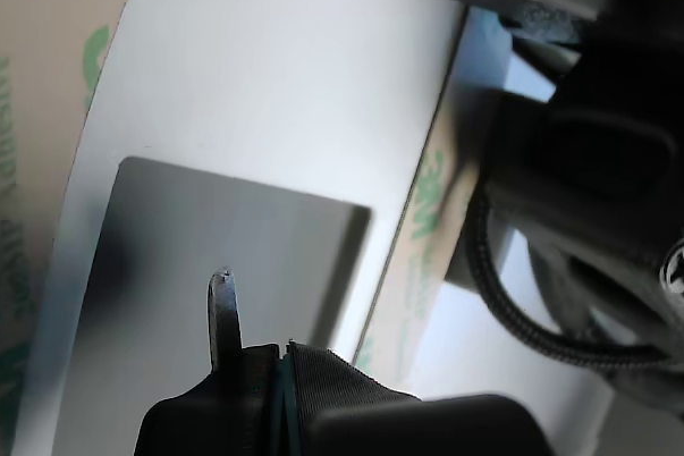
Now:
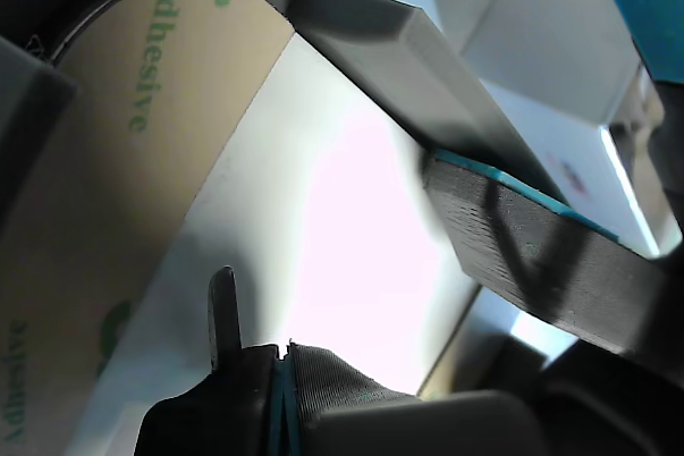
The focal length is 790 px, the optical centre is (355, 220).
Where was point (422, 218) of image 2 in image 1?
out of view
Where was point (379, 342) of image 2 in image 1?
[368, 87]
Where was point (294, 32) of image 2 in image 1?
out of view
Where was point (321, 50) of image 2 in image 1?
out of view
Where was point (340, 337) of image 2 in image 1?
[326, 79]
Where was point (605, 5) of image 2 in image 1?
out of view
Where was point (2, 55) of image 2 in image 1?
out of view
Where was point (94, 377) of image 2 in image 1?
[83, 119]
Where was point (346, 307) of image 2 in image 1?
[324, 46]
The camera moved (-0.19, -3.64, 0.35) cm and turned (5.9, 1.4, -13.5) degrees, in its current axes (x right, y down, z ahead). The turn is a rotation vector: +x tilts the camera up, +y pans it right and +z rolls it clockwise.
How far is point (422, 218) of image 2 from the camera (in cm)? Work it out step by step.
Same point in image 1: out of view, so can't triangulate
Estimated depth ≈ 15.8 cm
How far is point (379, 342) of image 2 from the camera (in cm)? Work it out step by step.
Same point in image 1: (368, 87)
Lens distortion: small
Without the rotation = (368, 87) rotated by (-5.9, -1.4, 13.5) degrees = (370, 173)
Disparity in y = 173 − 342 = -169 px
Pixels from centre = 173 − 220 = -47 px
Depth = (focal length × move down − pixels from centre × move ahead) / disparity = (790 × (-3.64) − (-47) × 0.35) / (-169) = (-2875.6 − (-16.45)) / (-169) = -2859.15 / (-169) = 16.9 cm
